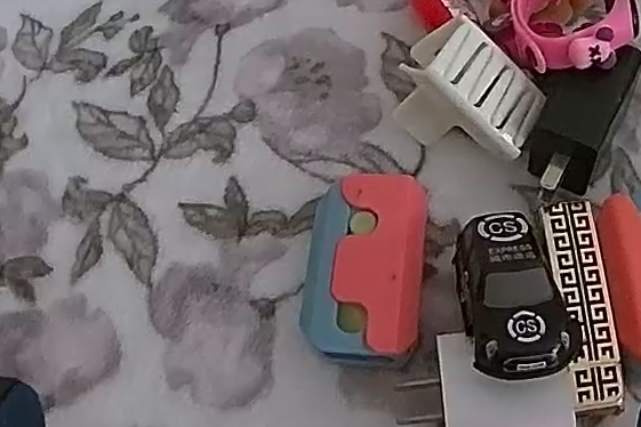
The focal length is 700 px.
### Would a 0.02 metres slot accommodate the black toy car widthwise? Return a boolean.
False

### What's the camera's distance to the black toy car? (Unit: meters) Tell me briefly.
0.204 metres or so.

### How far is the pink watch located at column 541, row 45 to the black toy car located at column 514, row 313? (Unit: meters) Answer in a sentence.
It comes to 0.100 metres.

